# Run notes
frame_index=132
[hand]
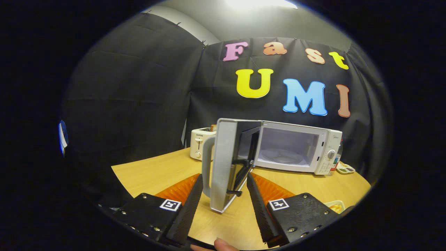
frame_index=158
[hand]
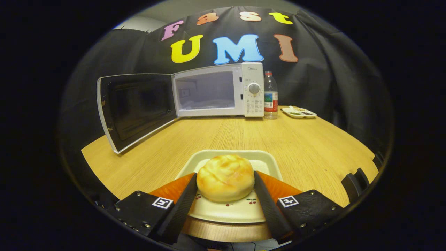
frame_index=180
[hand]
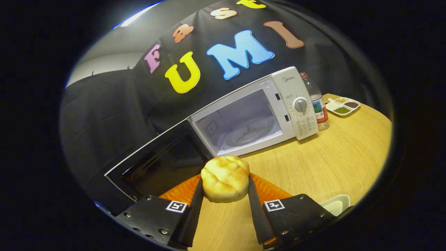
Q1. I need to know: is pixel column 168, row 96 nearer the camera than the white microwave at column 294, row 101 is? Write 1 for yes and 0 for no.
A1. 0

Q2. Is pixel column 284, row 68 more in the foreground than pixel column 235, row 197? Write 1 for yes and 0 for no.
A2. 0

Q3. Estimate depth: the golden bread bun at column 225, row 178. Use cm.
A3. 11.4

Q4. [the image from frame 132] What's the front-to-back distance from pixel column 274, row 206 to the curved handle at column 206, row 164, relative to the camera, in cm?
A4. 13.4

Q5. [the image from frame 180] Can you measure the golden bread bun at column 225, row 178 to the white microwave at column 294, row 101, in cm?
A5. 27.3

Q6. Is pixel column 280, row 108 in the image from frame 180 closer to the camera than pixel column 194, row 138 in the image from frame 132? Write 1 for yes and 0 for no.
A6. 1

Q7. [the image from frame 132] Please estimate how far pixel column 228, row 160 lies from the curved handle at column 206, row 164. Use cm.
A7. 5.6

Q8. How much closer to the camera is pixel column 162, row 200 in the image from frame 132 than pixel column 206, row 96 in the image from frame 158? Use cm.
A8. 40.6

